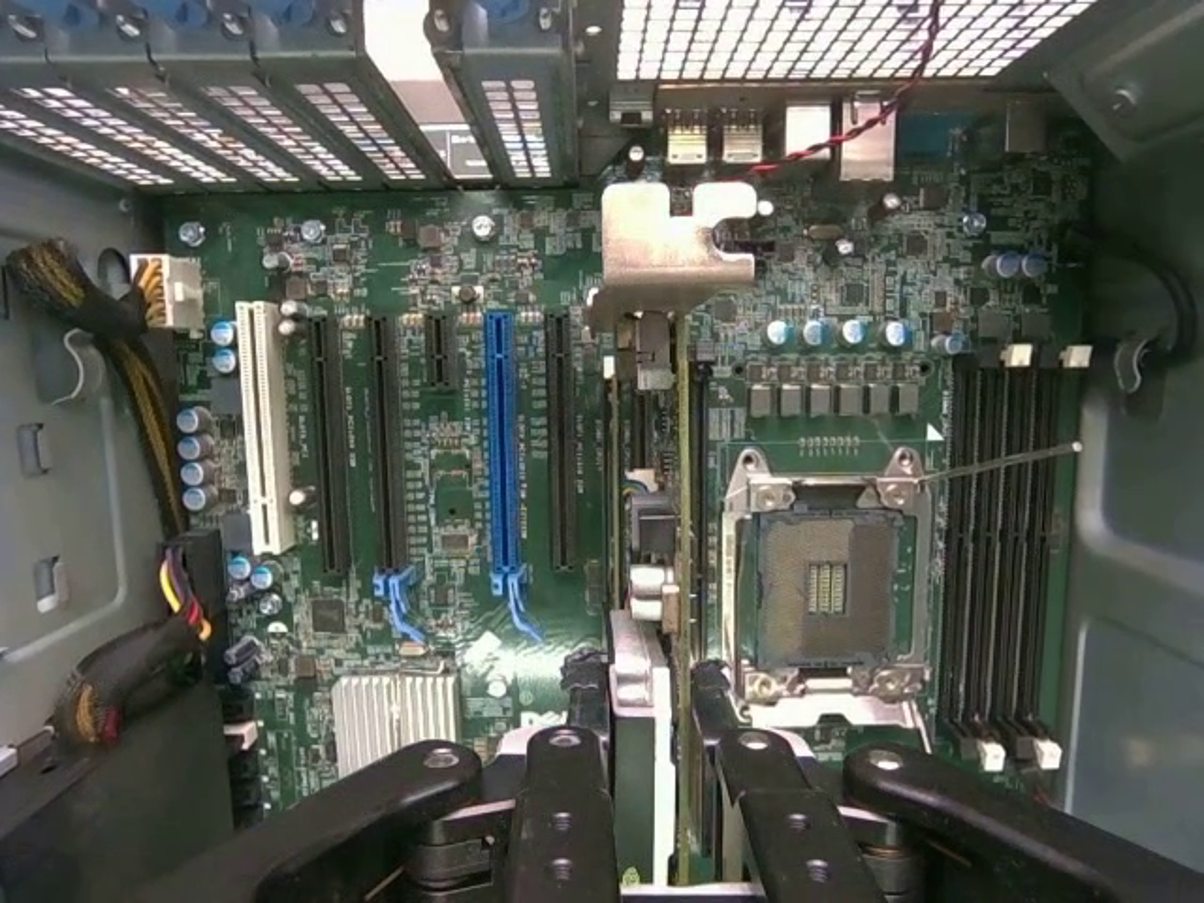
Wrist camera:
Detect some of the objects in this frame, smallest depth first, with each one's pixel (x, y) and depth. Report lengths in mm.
- black cable bundle: [49, 275]; 189 mm
- black cable bundle: [126, 676]; 204 mm
- black cable bundle: [1182, 345]; 223 mm
- white PCI slot: [258, 345]; 245 mm
- black PCIe slot: [324, 333]; 251 mm
- black RAM slot: [439, 330]; 251 mm
- black PCIe slot: [384, 396]; 258 mm
- black PCIe slot: [992, 386]; 258 mm
- black PCIe slot: [561, 418]; 259 mm
- blue PCIe slot: [508, 572]; 259 mm
- green computer motherboard: [930, 311]; 259 mm
- black PCIe slot: [698, 422]; 262 mm
- silver heat sink: [375, 715]; 269 mm
- black PCIe slot: [956, 616]; 271 mm

